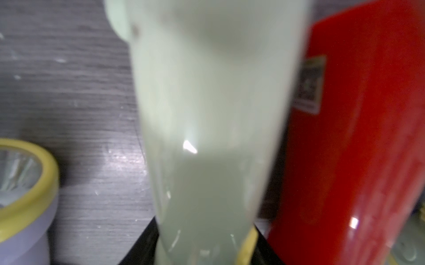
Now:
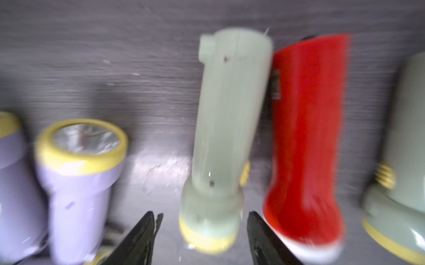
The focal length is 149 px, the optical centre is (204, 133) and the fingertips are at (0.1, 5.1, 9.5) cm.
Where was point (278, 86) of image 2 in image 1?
[319, 88]
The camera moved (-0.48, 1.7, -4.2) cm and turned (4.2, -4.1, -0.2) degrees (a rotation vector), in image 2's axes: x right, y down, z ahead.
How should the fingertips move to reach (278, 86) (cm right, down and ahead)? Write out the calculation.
In image 1: (319, 88)
Lens distortion: small
With the camera's turn undone = (319, 88) rotated by (-4.2, 4.1, 0.2) degrees = (335, 98)
Disparity in x = 335 - 278 = 57 px
Pixels from centre = 335 - 204 = 131 px
Depth = (focal length * move right - pixels from centre * move ahead) / disparity = (149 * (-0.48) - 131 * (-4.2)) / 57 = (-71.52 - (-550.2)) / 57 = 478.68 / 57 = 8.4 cm
Right of the camera ≈ 4.2 cm
Down from the camera ≈ -2.5 cm
From the fingertips = (right, down, depth) - fingertips = (4.2, -2.5, 8.4) - (0.1, 5.1, 9.5) = (4.1, -7.6, -1.1) cm
If I closed now, would that point be between the fingertips? no
